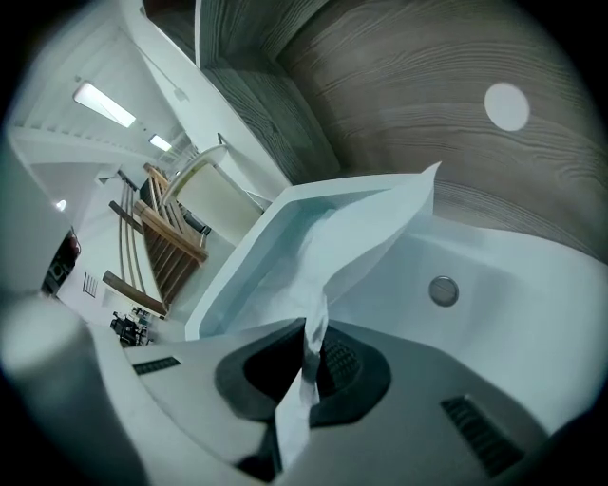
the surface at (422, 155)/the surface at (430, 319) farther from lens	the surface at (422, 155)
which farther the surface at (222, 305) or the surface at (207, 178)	the surface at (207, 178)
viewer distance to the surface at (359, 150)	24.0 cm
